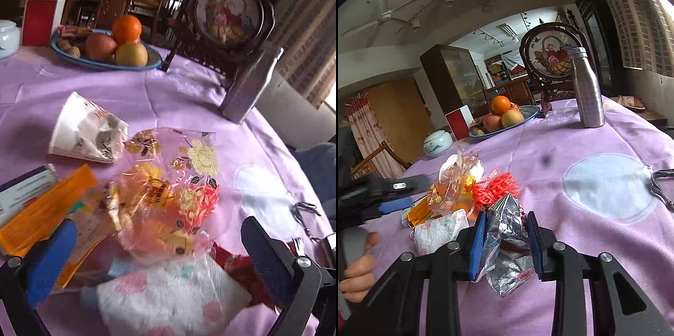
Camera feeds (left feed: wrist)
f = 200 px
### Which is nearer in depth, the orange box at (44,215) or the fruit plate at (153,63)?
orange box

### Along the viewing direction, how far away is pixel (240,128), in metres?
0.440

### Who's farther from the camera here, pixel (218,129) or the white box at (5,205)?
pixel (218,129)

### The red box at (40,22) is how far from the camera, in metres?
0.342

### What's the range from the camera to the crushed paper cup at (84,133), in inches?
8.0

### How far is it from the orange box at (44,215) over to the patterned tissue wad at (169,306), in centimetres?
12.3

